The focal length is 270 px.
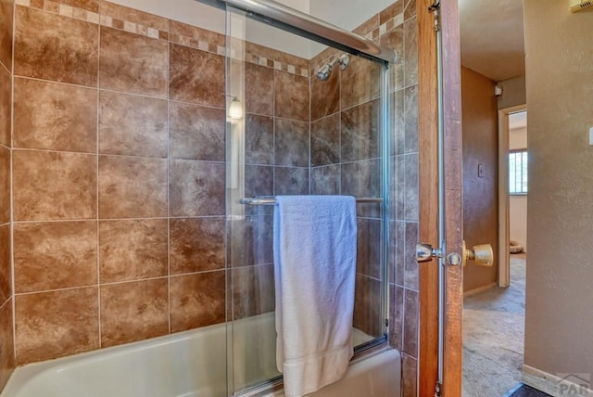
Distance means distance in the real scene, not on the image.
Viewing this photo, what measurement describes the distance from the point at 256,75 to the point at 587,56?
4.52 feet

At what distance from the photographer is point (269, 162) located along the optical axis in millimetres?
1511

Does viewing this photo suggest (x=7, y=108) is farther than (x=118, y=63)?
No

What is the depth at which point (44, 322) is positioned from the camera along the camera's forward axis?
50.6 inches

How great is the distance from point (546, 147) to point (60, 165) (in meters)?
2.08

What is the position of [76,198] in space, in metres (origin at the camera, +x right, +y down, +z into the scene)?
(-1.08, 0.00, 1.35)

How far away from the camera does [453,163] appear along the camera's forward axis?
67 centimetres

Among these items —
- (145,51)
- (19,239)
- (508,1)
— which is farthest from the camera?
(145,51)

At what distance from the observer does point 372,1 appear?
1514mm

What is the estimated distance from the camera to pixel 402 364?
4.50 ft

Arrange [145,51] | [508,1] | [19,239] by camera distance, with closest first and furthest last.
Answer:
[508,1]
[19,239]
[145,51]

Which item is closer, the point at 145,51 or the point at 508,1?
the point at 508,1

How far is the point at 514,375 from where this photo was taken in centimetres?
107

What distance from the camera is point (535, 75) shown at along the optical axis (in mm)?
993

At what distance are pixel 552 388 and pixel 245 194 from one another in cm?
147

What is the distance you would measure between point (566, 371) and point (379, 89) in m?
1.46

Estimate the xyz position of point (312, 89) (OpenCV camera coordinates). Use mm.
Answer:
(105, -708, 1777)

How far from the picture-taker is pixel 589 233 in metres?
1.01

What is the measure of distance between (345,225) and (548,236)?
773 millimetres

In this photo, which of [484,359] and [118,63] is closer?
[484,359]

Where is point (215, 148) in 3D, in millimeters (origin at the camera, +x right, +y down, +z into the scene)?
(-498, -305, 1680)

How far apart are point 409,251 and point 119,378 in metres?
1.54

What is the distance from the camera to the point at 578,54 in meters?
1.01
